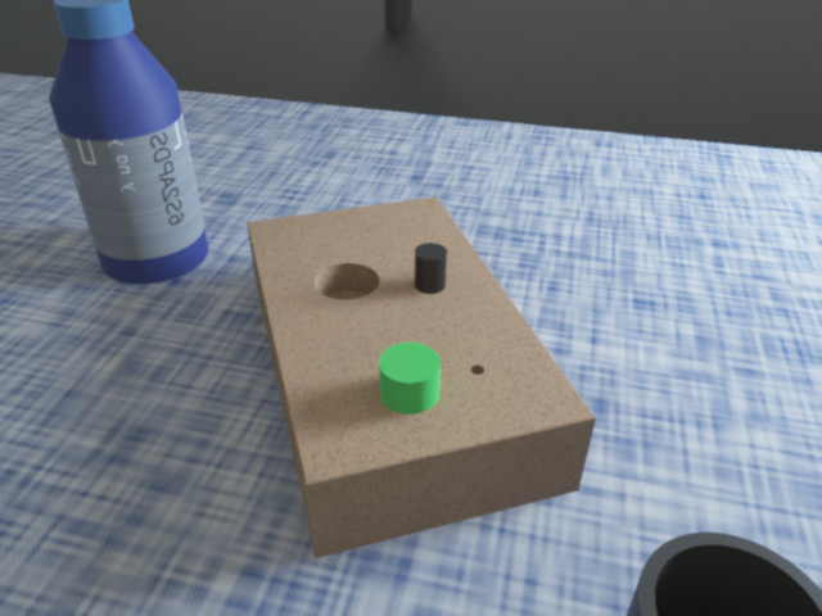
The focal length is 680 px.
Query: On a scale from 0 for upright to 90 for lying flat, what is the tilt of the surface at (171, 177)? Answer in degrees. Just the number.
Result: 0
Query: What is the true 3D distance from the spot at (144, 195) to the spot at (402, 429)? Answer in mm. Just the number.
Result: 188
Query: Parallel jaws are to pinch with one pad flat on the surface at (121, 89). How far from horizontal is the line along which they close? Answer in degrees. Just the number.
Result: 30
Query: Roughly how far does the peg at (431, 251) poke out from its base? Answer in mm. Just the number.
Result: 17
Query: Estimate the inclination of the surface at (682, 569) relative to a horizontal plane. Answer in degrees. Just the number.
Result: 90
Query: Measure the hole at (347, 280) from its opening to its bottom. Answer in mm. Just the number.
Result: 15
